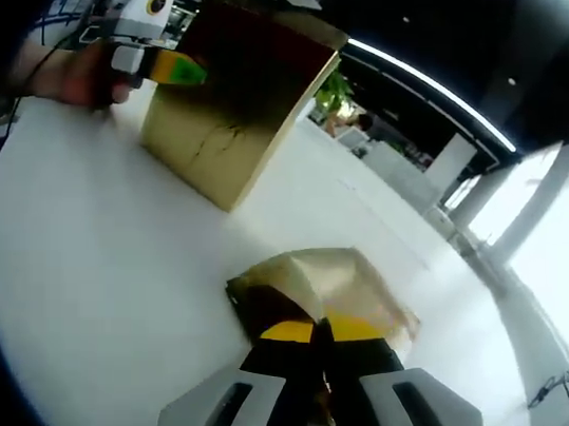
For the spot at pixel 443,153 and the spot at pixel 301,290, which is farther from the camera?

spot at pixel 443,153

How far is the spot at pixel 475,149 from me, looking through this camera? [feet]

12.0

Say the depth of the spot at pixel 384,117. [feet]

15.3

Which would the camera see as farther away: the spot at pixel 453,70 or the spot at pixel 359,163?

spot at pixel 453,70

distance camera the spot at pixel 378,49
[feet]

10.7

